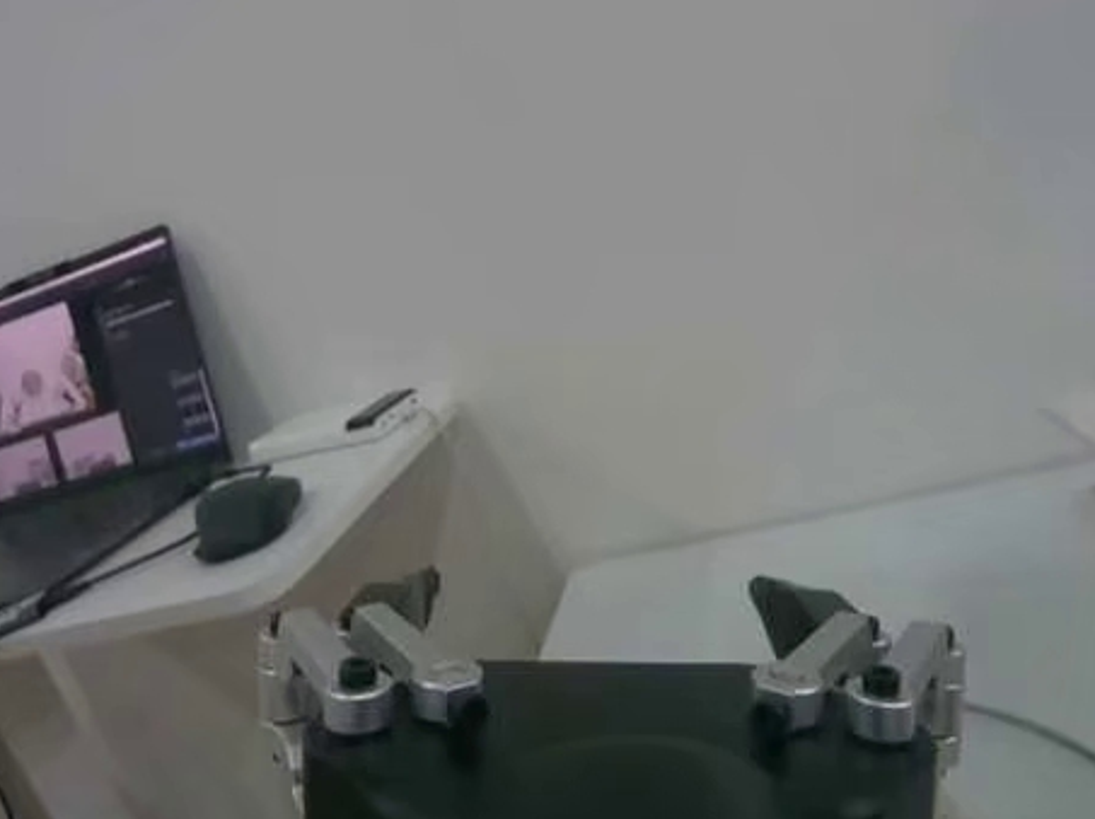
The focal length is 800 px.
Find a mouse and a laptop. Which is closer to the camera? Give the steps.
Mouse: at (242, 513), depth ≈ 55.2 cm
Laptop: at (66, 353), depth ≈ 86.6 cm
Compare the depths: 55.2 < 86.6
Closer: mouse
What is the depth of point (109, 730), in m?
1.038
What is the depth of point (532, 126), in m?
0.712
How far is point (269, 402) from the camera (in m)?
0.852
